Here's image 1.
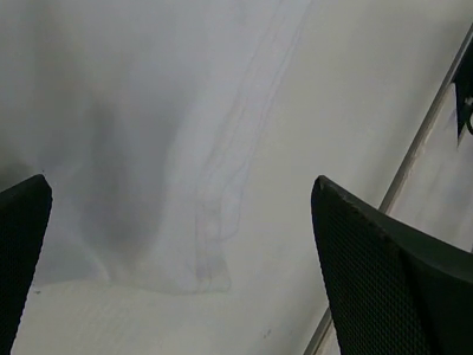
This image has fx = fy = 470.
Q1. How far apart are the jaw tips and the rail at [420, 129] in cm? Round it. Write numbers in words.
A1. forty-two centimetres

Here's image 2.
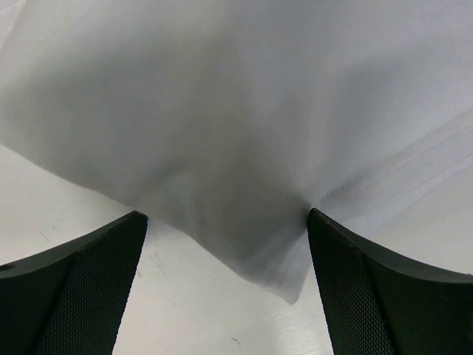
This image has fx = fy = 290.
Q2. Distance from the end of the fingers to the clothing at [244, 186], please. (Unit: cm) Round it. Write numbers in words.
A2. two centimetres

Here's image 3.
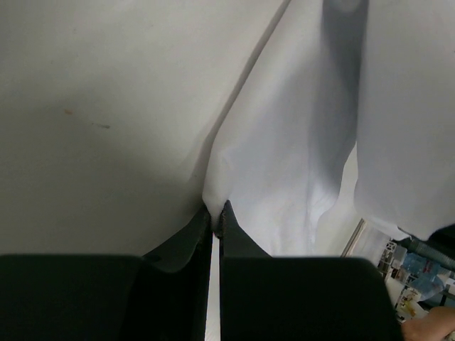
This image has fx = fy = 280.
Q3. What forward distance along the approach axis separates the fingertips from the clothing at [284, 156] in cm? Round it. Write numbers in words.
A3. four centimetres

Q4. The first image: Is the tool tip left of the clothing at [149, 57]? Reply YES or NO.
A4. NO

